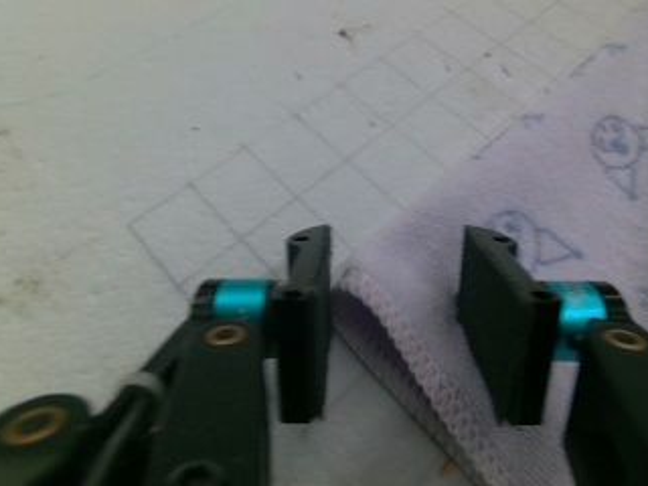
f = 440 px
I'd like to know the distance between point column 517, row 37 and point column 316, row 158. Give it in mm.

94 millimetres

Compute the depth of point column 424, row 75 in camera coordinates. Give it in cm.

14.9 centimetres from the camera.

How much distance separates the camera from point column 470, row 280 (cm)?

Its depth is about 8.7 centimetres.

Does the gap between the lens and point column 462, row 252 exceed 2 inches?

yep

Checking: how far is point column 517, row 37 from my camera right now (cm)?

That's 15.9 centimetres.

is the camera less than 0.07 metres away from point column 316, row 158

nope

